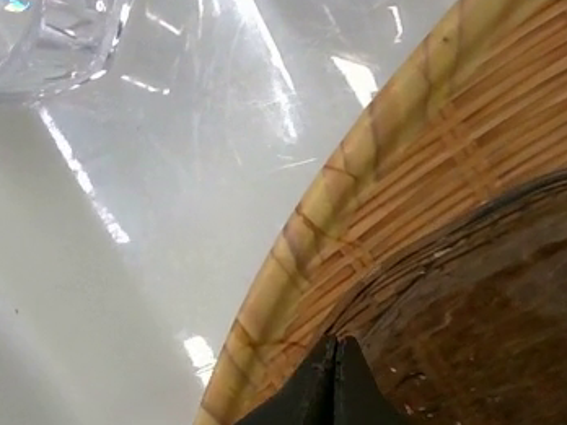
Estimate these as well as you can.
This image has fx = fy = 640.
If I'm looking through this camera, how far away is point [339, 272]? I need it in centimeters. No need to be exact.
16 centimeters
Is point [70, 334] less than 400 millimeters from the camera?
Yep
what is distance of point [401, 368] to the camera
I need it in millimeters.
165 millimeters
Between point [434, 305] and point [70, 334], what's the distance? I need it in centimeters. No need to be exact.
12 centimeters
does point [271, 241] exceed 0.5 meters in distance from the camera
Nope
